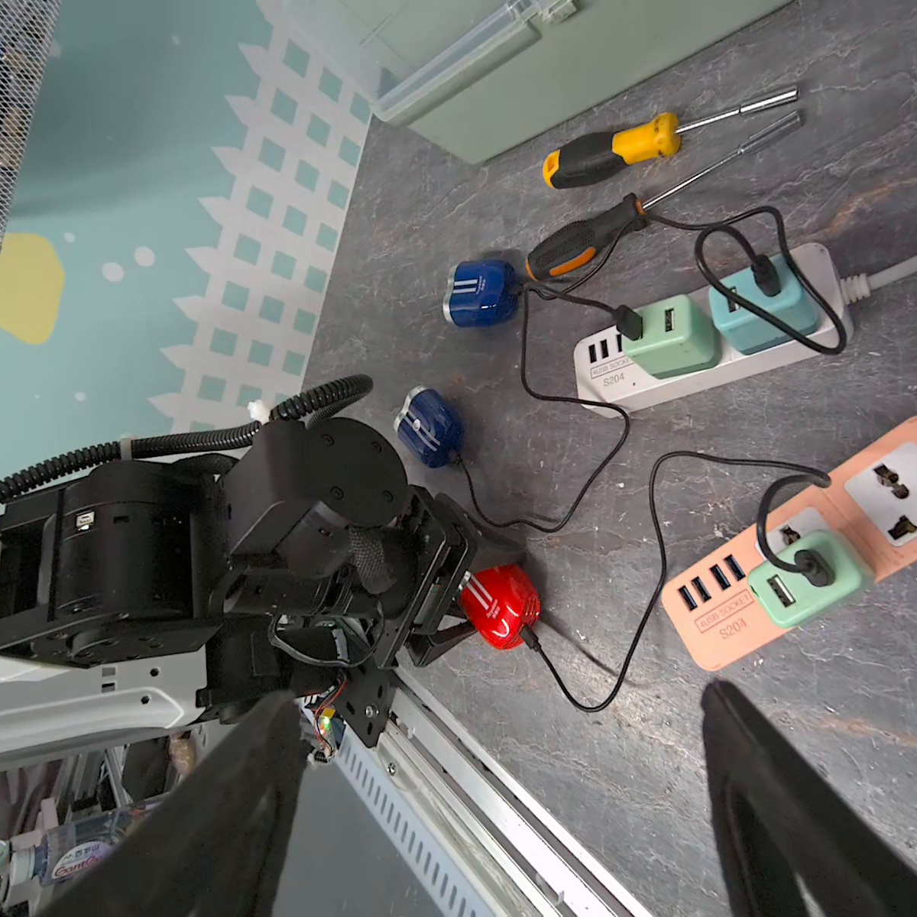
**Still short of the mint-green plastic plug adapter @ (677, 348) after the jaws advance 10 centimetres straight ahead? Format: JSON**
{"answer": true}

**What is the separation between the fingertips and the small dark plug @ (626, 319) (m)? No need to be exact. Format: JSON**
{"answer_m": 0.22}

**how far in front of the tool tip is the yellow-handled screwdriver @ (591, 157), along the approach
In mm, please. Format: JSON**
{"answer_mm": 379}

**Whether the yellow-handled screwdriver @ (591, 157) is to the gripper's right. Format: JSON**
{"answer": true}

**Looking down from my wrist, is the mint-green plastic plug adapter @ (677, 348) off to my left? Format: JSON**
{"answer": false}

